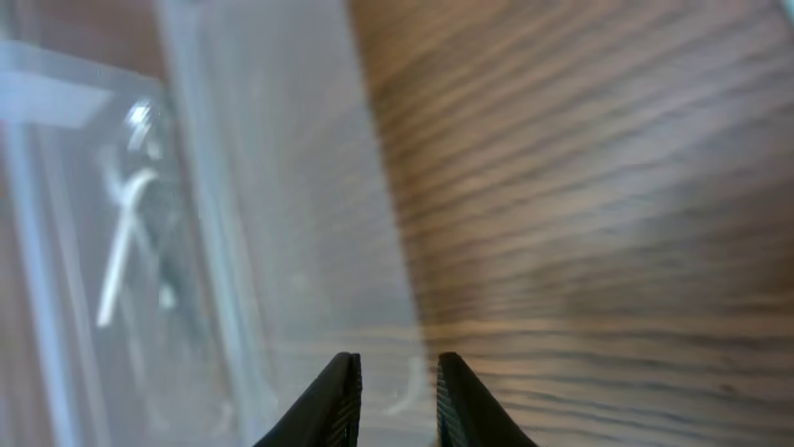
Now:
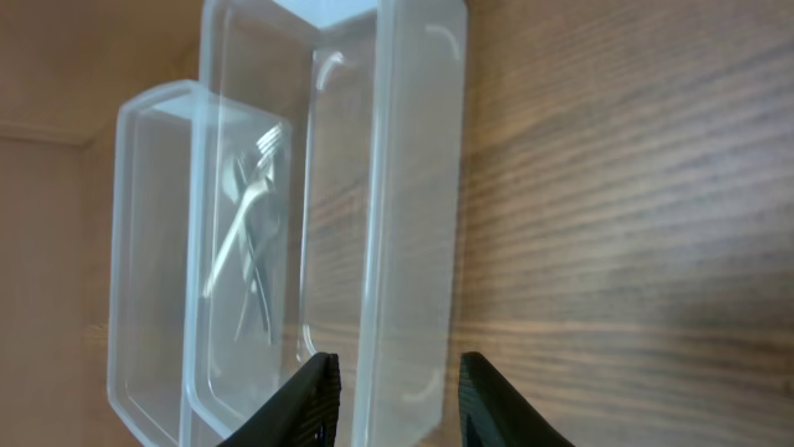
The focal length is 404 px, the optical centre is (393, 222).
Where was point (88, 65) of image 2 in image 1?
out of view
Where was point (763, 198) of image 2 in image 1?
[681, 132]
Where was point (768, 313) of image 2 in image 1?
[698, 292]
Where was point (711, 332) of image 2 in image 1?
[630, 323]
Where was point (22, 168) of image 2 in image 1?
out of view
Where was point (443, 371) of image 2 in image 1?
hidden
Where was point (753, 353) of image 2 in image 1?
[683, 347]
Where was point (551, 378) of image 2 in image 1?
hidden
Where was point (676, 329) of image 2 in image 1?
[589, 322]
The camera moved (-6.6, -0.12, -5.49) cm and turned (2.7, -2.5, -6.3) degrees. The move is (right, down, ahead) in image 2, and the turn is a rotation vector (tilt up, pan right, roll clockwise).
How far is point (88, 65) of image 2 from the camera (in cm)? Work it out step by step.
Match in image 1: out of view, so can't triangulate
Estimated depth ≈ 56.5 cm
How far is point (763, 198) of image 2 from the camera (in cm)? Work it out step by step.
Match in image 1: (681, 132)
Lens distortion: small
Corrected for the turn = (681, 132) rotated by (-2.7, 2.5, 6.3) degrees = (713, 183)
Disparity in x = 713 - 763 = -50 px
Pixels from centre = 713 - 393 = 320 px
Depth = (focal length * move right - pixels from centre * move ahead) / disparity = (404 * (-6.6) - 320 * (-5.49)) / (-50) = (-2666.4 - (-1756.8)) / (-50) = -909.6 / (-50) = 18.2 cm
